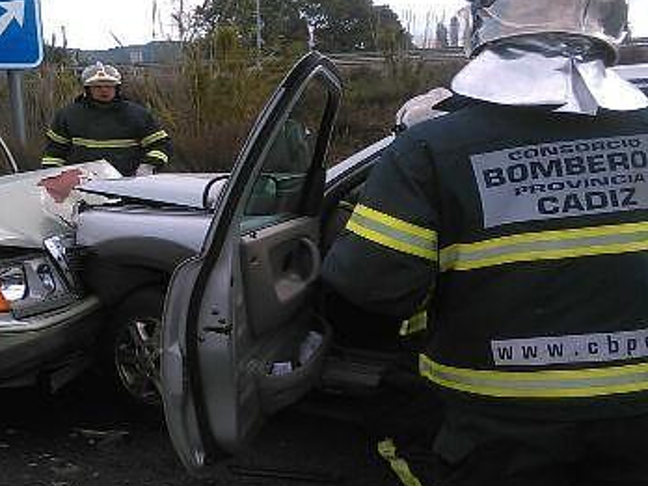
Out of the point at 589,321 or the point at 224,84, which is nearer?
the point at 589,321

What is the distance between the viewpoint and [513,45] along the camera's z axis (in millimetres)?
1804

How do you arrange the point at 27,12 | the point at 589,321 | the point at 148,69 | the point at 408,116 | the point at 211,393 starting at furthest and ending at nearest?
the point at 148,69 → the point at 27,12 → the point at 408,116 → the point at 211,393 → the point at 589,321

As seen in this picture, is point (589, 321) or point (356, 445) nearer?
point (589, 321)

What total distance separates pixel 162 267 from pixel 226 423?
139cm

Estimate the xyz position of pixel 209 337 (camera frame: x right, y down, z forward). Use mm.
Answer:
(-318, 263, 2417)

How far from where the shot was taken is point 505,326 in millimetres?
1763

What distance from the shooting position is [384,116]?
10.7 metres

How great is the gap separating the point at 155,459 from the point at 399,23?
10815 mm

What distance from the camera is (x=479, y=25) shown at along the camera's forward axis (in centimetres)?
189

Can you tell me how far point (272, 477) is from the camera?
344cm

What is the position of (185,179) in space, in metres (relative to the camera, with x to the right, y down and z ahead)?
(-0.68, -0.31, 4.24)

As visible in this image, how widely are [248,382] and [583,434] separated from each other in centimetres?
108

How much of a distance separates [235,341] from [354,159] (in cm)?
144

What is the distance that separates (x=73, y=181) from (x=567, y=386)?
10.4 feet

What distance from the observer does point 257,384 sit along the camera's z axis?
262 cm

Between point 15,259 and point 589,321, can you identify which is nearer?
point 589,321

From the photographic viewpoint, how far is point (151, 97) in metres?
10.5

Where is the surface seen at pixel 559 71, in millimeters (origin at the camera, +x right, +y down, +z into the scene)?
(465, -339, 1741)

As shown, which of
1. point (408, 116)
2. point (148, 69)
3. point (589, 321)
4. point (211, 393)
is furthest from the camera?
point (148, 69)

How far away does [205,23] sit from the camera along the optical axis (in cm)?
1070

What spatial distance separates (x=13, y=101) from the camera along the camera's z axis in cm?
955

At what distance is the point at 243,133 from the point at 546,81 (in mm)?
8007
